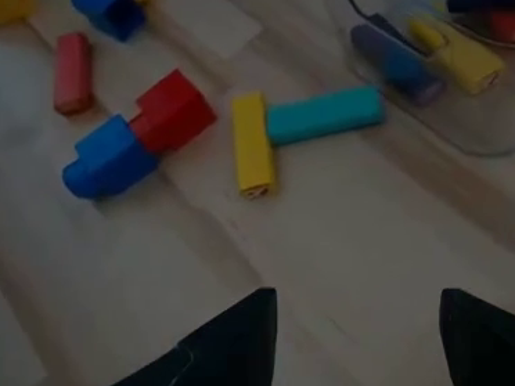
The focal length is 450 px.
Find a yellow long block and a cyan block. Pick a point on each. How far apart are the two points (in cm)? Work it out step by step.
Yellow long block: at (255, 166), depth ~ 29.0 cm
Cyan block: at (348, 109), depth ~ 29.4 cm
Offset in the image plane ~ 7.1 cm
Depth offset = 29.4 - 29.0 = 0.4 cm
Total distance = sqrt(offset in the image plane**2 + depth offset**2) = sqrt(7.1**2 + 0.4**2) = 7.1 cm
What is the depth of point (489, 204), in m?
0.266
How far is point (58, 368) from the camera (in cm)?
28.0
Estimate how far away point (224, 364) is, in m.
0.067
